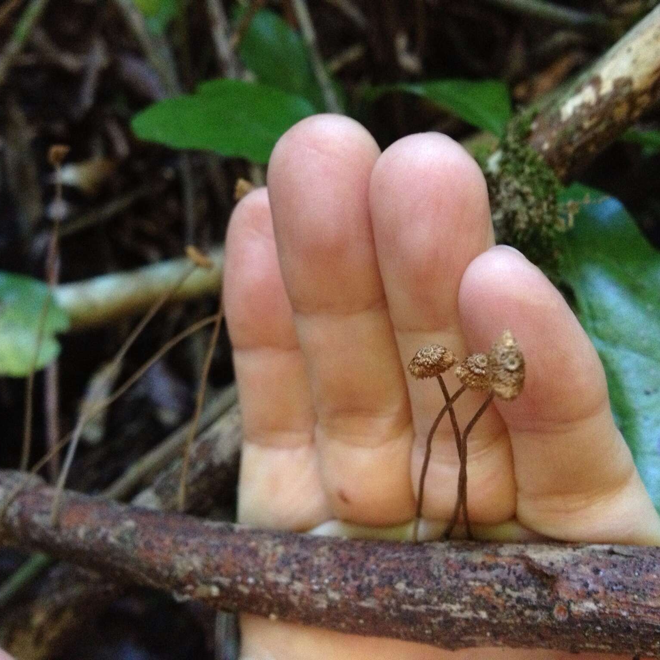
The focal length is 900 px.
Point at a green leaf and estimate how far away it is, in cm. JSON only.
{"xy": [224, 119], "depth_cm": 22.0}
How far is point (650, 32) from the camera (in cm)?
19.4
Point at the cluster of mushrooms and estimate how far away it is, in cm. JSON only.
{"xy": [472, 377], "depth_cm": 13.8}
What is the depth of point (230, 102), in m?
0.22
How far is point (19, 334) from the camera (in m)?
0.26
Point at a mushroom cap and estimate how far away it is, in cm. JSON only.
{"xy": [507, 367], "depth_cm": 13.3}
